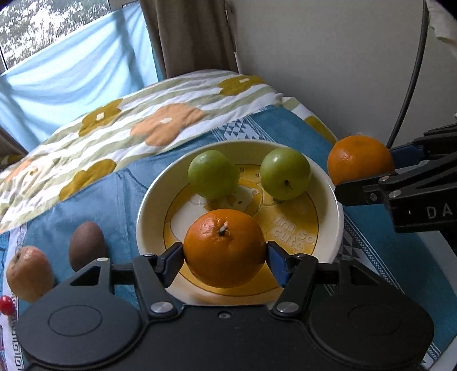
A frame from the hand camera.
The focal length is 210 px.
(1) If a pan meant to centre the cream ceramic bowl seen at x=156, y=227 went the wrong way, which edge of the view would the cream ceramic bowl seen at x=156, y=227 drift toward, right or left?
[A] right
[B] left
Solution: B
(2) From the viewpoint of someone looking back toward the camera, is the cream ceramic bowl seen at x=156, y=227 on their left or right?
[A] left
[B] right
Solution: B
